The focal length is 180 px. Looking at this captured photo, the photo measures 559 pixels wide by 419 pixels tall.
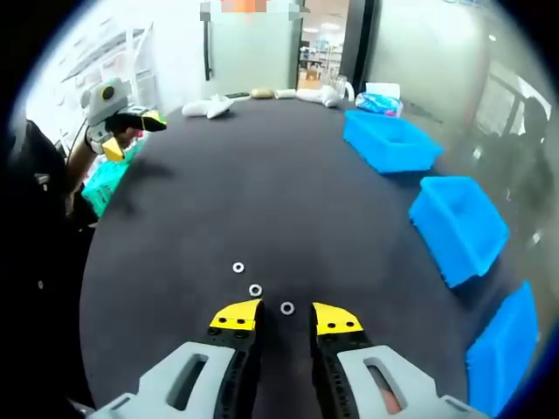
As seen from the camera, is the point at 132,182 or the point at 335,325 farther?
the point at 132,182

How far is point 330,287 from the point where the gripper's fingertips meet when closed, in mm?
24

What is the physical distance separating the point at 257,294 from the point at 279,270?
27mm

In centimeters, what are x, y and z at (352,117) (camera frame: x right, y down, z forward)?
(10.4, -15.9, 25.8)

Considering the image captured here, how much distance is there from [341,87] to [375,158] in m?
0.390

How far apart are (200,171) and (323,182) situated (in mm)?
161

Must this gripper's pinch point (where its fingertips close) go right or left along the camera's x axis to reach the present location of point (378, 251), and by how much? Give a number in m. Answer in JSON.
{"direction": "right", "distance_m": 0.075}

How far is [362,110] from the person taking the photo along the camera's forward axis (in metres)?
0.456

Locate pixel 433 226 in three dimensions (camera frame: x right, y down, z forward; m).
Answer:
(0.156, 0.012, 0.154)

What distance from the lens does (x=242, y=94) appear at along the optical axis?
1.445 ft

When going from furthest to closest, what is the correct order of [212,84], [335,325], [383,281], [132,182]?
[212,84], [132,182], [383,281], [335,325]

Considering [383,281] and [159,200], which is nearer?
[383,281]

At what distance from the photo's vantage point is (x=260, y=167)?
0.759 ft

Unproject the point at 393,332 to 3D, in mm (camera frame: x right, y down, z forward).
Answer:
(85, 95, 110)

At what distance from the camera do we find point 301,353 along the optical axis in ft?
0.337

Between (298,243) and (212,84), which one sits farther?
(212,84)

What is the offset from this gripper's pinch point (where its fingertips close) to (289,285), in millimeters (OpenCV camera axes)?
(-10, -1, 10)

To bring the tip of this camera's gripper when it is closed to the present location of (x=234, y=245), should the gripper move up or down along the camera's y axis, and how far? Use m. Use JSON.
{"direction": "up", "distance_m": 0.028}

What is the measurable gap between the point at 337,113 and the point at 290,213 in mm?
359

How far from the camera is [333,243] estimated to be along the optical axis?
0.539 ft

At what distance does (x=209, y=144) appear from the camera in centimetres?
27.0

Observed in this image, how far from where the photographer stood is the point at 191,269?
13.8 centimetres

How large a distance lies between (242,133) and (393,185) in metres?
0.258

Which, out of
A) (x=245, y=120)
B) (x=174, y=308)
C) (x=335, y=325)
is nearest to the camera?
(x=335, y=325)

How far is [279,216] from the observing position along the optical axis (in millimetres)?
181

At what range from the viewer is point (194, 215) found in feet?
0.577

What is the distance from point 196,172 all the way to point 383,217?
0.240m
